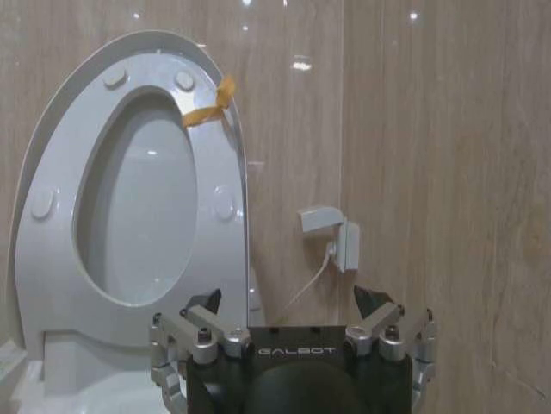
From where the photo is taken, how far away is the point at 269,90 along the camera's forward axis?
83.7 centimetres

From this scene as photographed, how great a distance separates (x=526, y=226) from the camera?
0.992ft

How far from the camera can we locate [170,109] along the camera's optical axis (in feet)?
1.811

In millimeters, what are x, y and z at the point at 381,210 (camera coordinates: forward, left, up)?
(634, -234, -2)

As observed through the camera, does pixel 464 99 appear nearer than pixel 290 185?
Yes

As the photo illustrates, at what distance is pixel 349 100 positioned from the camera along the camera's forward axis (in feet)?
2.773

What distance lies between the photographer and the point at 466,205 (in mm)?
388

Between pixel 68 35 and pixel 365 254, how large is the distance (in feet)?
3.008

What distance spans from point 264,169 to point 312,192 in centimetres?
15.1

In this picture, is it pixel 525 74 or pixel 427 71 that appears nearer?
pixel 525 74

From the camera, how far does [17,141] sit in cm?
72.3

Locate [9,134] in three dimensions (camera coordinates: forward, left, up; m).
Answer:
(0.721, 0.711, 0.144)

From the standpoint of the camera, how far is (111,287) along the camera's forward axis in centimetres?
48.8

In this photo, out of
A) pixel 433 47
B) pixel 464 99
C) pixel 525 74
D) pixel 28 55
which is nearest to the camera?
pixel 525 74

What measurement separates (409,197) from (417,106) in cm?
12.6

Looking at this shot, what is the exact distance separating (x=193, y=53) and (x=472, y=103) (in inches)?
19.76

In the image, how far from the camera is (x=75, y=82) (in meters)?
0.523

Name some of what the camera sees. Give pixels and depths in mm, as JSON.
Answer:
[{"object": "small wall box", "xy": [347, 247], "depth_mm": 732}, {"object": "upright lid", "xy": [129, 190], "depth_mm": 532}]
